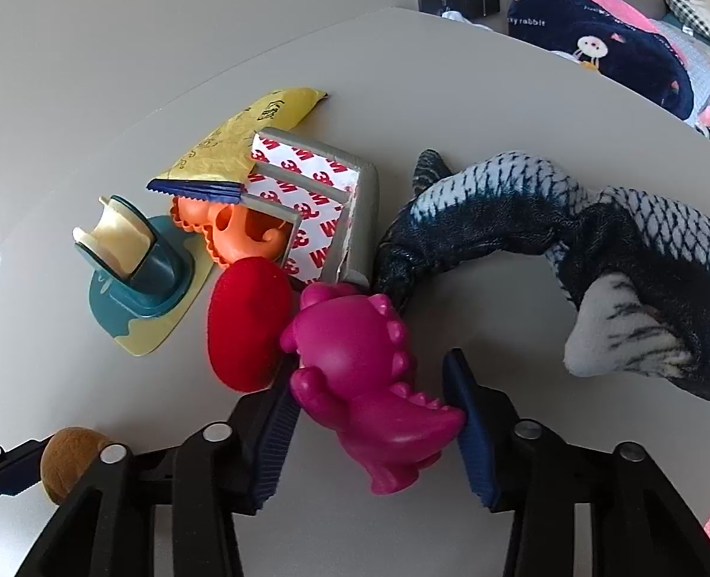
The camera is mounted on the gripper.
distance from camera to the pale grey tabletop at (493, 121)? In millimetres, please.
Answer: About 199 mm.
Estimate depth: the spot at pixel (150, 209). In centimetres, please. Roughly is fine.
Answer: I'd say 22 cm.
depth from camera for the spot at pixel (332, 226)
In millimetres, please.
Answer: It's about 144 mm away.
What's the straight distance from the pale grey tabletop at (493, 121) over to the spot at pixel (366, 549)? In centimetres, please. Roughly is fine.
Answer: About 23 cm apart.
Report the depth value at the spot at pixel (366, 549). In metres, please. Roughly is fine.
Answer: The camera is 0.10 m from the spot at pixel (366, 549).
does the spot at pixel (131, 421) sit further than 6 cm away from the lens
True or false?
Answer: true
